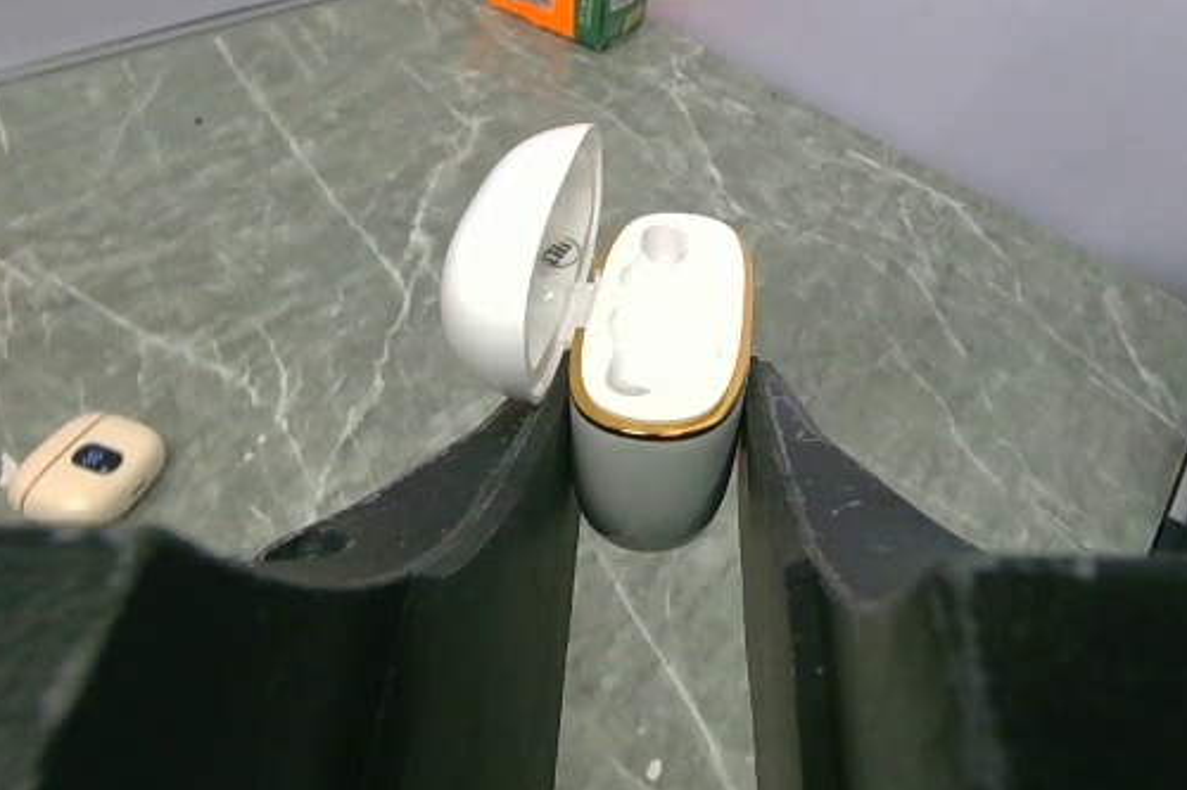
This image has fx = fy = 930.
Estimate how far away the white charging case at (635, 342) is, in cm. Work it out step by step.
Physical span ~ 5.1 cm
Edge pixels: (495, 166), (730, 461)
Apparent span = sqrt((730 - 495)**2 + (461 - 166)**2) = 377 px
Distance from the camera = focal length * physical span / apparent span = 930 * 5.1 / 377 = 12.6 cm
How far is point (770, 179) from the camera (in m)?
0.691
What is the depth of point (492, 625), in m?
0.082
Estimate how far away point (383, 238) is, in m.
0.553
